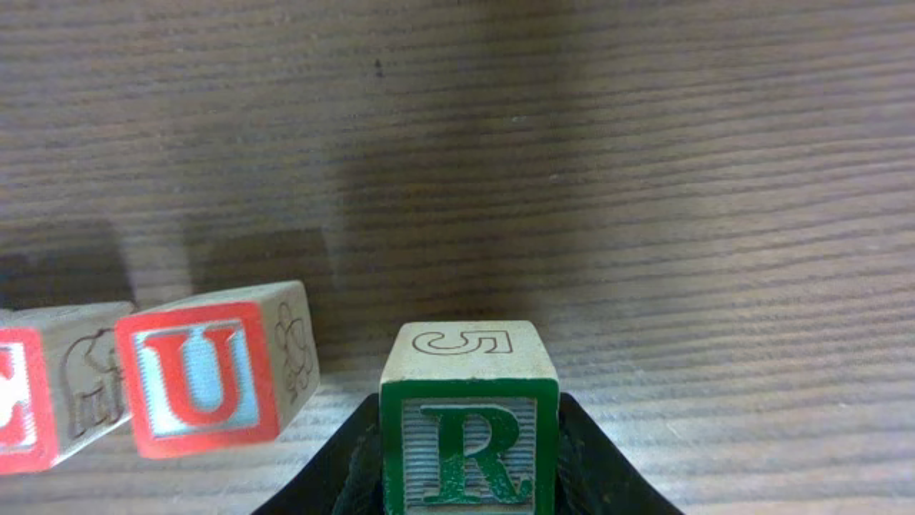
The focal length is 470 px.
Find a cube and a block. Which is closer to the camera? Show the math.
Cube: pixel (62, 391), depth ≈ 9.7 cm
Block: pixel (468, 376), depth ≈ 7.6 cm
Compare the depths: 7.6 < 9.7
Closer: block
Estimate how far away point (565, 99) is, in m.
0.121
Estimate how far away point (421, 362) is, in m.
0.082
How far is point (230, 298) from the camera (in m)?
0.101
